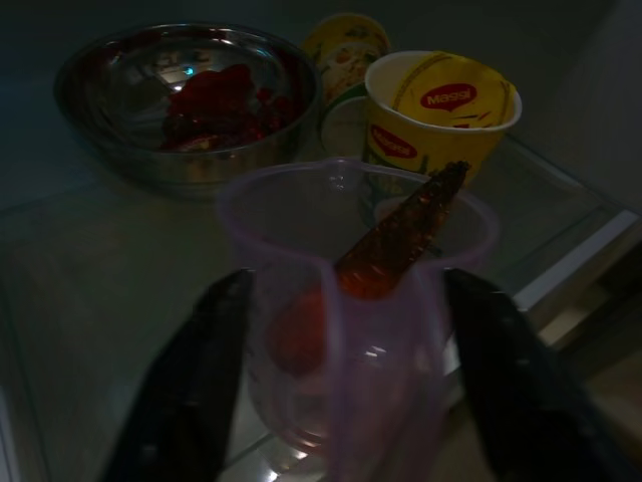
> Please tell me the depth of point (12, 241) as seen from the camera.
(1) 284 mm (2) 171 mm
(1)
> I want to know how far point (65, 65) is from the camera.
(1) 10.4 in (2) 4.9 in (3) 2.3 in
(1)
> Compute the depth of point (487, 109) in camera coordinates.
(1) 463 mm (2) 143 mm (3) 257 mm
(3)
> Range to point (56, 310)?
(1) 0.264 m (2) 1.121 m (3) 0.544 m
(1)
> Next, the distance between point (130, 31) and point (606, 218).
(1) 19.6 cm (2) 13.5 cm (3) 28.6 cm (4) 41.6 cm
(4)
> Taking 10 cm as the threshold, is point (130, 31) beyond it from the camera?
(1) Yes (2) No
(1)
